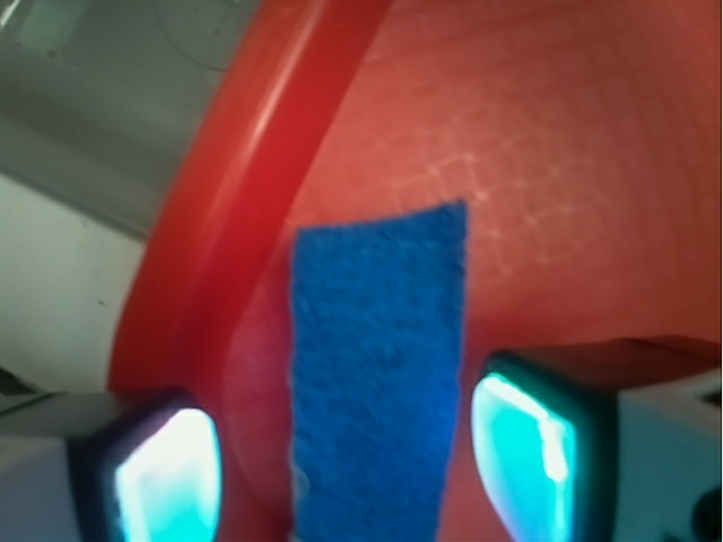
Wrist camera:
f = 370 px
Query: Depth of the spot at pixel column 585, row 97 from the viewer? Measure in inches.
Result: It's about 4.0 inches away.
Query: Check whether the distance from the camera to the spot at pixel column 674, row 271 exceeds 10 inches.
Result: no
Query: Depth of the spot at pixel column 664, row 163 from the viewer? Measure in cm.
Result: 10.4 centimetres, roughly.
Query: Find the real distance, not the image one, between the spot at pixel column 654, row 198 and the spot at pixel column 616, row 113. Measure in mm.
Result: About 28 millimetres apart.
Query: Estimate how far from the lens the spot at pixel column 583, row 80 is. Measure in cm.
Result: Somewhere near 10.3 centimetres.
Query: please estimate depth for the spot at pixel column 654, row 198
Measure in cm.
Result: Around 10.4 centimetres.
